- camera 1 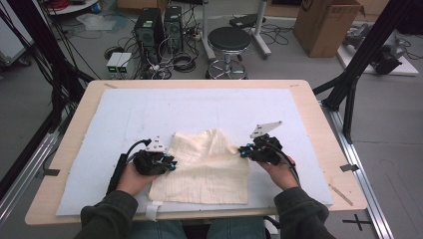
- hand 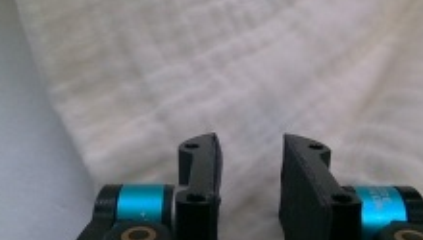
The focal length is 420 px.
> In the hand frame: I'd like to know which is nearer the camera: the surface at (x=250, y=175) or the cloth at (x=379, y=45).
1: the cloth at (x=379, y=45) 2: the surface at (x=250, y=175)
2
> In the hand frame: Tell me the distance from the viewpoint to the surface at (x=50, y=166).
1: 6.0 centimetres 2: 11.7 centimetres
2
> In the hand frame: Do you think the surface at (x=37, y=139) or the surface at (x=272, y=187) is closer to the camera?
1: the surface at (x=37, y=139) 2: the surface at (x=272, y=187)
2
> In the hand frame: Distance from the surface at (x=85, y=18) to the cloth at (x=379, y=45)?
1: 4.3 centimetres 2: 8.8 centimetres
2
